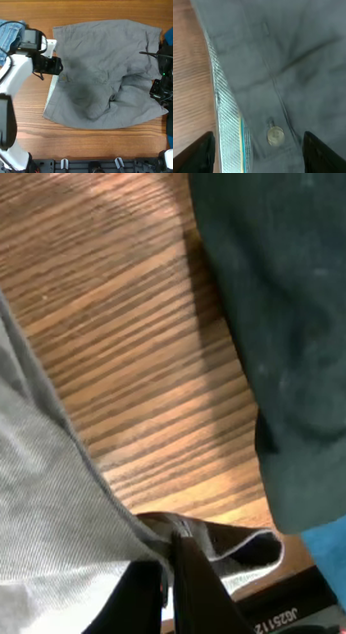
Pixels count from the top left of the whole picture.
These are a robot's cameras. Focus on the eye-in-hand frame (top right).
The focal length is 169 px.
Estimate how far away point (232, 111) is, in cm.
14.7
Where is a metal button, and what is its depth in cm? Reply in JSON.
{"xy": [275, 136], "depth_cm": 16.2}
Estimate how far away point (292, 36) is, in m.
0.158
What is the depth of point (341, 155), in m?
0.188
